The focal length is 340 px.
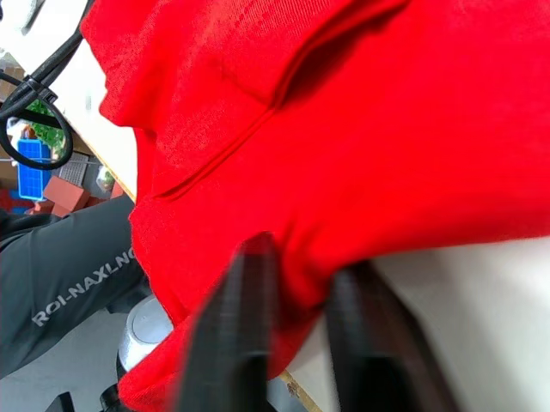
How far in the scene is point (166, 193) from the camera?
0.126 meters

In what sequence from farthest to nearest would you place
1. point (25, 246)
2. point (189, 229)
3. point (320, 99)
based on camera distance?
1. point (25, 246)
2. point (189, 229)
3. point (320, 99)

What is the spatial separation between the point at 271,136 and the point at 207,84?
0.095ft

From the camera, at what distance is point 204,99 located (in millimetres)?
113

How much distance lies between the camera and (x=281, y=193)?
0.098 meters

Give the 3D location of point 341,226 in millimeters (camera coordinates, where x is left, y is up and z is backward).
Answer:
(-15, -5, -76)

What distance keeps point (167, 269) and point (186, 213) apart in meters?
0.022

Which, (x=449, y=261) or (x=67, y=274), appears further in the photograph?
(x=67, y=274)

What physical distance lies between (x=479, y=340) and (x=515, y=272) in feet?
0.059

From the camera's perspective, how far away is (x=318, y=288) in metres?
0.077

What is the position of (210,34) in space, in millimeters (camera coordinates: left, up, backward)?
(19, 49, -97)

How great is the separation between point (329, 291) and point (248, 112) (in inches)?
2.39

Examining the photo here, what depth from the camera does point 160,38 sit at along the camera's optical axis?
0.118 metres

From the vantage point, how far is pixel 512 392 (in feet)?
0.243

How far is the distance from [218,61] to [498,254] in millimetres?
90

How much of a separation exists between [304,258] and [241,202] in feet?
0.122

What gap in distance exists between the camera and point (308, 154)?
0.092 m

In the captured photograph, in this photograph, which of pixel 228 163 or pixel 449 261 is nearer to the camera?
pixel 449 261

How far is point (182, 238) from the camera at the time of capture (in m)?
0.120

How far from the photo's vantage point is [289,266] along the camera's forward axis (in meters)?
0.079

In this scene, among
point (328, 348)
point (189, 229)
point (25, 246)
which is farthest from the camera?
point (25, 246)

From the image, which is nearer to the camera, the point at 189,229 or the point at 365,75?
the point at 365,75

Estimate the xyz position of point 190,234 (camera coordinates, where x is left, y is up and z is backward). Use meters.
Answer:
(0.030, -0.011, -0.118)
